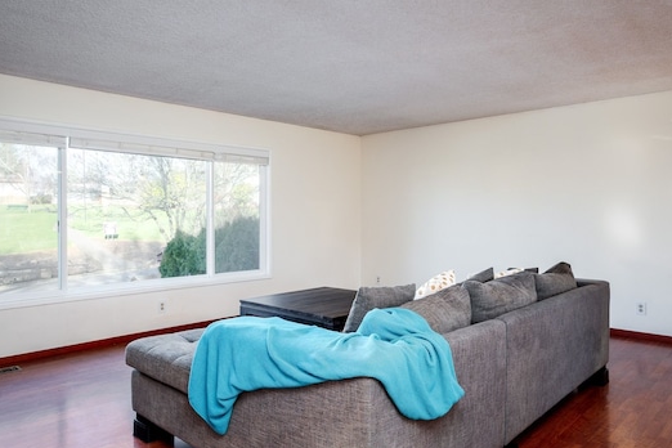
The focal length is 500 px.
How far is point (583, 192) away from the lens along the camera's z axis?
511 centimetres

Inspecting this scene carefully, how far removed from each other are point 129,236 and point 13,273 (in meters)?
1.05

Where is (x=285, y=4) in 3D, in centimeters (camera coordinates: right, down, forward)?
(-27, -117, 267)

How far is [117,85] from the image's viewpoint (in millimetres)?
4295

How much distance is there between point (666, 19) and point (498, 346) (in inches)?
85.3

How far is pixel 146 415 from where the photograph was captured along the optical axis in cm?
261

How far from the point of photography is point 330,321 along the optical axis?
3.45m

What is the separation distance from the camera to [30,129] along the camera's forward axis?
411cm

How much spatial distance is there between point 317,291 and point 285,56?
2138 millimetres

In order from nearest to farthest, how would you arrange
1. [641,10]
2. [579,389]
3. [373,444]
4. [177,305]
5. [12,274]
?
[373,444]
[641,10]
[579,389]
[12,274]
[177,305]

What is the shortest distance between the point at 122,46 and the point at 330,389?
2.73 meters

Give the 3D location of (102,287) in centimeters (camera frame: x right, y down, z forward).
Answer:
(-219, 60, 467)

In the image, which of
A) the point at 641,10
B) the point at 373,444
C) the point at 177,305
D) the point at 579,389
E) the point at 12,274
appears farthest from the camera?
the point at 177,305

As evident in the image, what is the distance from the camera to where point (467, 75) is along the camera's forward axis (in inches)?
159

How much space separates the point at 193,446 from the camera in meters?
2.34

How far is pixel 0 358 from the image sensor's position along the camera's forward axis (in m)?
3.96

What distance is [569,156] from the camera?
17.0 feet

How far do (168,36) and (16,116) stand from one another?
1.81 meters

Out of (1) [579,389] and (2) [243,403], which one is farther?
(1) [579,389]

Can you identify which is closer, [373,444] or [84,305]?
[373,444]

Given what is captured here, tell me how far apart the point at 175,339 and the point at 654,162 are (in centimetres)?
445

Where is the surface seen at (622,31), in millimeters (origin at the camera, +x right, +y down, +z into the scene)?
(1743, -1172, 3098)

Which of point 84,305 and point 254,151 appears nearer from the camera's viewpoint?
point 84,305
